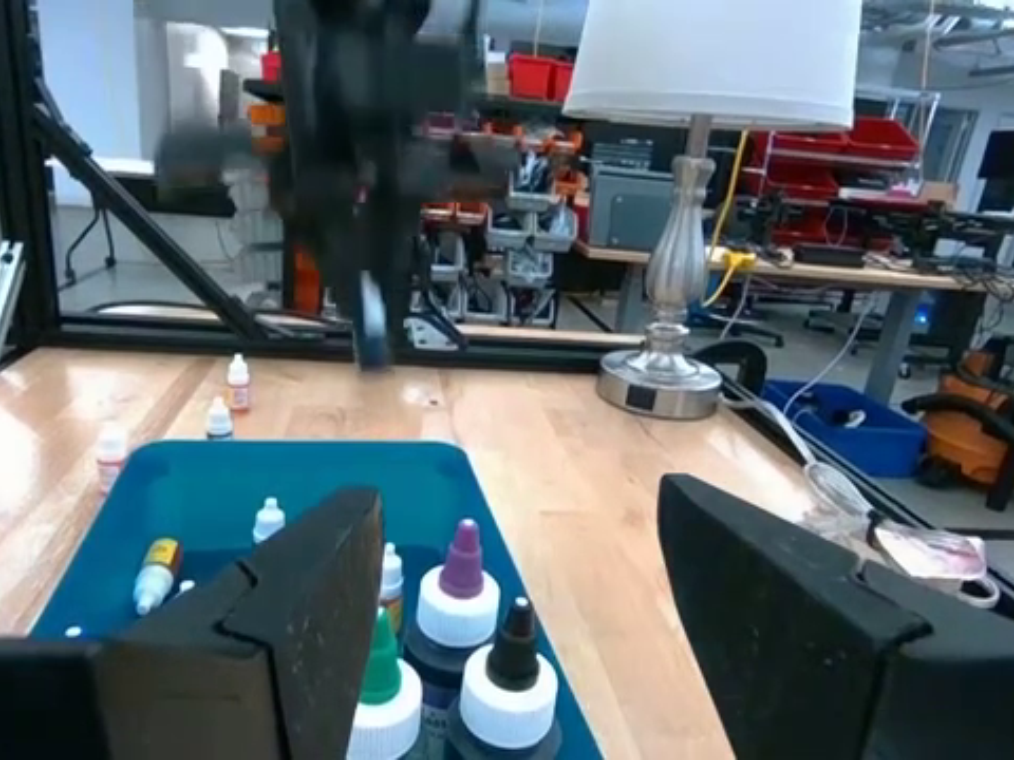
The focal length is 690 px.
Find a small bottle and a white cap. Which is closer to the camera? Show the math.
Small bottle: at (155, 577), depth ≈ 34.9 cm
White cap: at (508, 716), depth ≈ 18.8 cm
Compare the depths: 18.8 < 34.9
Closer: white cap
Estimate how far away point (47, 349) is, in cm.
72.2
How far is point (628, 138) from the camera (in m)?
2.398
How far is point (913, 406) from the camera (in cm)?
260.1
